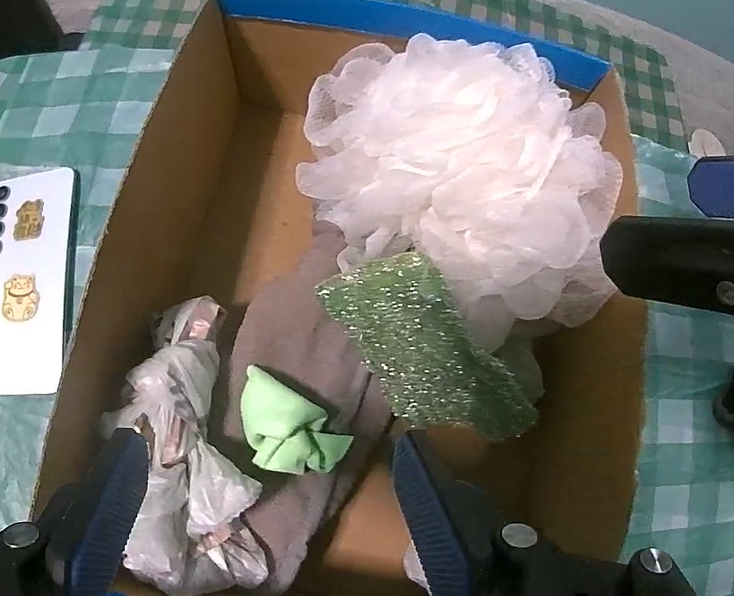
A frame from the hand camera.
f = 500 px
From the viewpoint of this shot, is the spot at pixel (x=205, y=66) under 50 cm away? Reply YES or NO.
YES
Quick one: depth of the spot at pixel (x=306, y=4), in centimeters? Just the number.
23.0
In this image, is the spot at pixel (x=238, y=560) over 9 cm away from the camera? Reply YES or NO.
YES
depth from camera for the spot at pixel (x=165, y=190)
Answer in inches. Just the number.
8.9
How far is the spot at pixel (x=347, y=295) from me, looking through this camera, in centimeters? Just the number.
21.2
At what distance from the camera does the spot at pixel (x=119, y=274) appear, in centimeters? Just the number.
19.4
